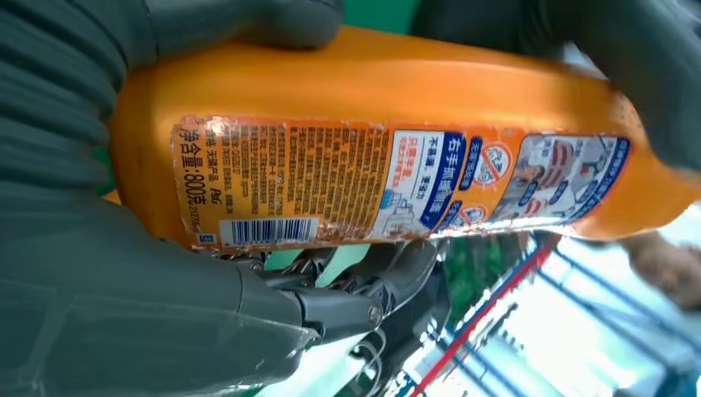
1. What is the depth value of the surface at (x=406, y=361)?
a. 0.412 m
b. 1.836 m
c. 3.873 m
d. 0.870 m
d
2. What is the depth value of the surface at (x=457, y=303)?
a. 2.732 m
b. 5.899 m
a
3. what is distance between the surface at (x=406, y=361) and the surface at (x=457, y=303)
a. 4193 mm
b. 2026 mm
b
